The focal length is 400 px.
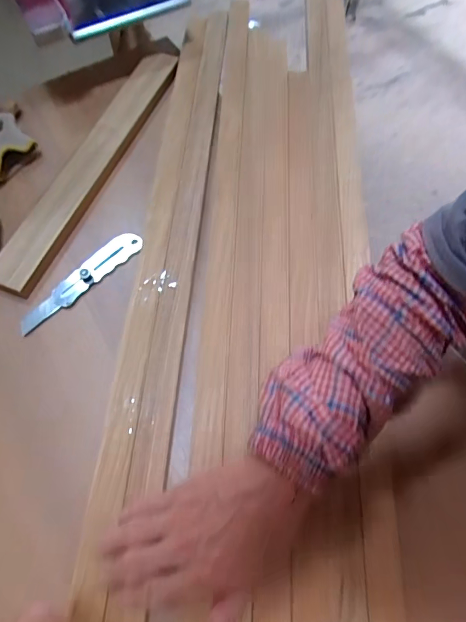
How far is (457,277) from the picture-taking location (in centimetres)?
29.8

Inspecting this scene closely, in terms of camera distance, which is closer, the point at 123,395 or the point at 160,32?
the point at 123,395

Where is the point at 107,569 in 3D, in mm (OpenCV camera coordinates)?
(-101, 208, 318)

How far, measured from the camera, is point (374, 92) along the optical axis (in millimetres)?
1584

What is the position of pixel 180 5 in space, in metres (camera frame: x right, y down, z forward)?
(-0.072, -0.416, 0.538)

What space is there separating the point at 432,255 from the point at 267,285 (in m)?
0.186

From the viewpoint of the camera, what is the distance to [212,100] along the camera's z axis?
1.863ft

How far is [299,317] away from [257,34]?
0.456m

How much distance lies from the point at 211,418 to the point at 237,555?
0.406 feet

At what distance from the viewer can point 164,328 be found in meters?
0.426

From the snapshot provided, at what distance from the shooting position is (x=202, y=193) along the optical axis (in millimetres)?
493

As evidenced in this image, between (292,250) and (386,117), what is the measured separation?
137.2 centimetres

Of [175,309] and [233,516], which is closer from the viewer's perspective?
[233,516]

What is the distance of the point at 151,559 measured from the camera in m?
0.308

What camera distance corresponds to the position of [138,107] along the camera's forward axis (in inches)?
21.66

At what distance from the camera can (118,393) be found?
1.321 ft

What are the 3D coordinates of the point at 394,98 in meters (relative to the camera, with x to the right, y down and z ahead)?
(0.646, -0.850, 1.581)

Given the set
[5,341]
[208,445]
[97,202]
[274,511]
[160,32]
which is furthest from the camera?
[160,32]

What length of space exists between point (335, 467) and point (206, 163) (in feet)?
1.293

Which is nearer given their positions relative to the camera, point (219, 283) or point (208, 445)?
point (208, 445)

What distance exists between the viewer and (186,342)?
421 millimetres

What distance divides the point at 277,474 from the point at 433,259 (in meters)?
0.206

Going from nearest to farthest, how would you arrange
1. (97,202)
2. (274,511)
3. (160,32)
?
(274,511), (97,202), (160,32)
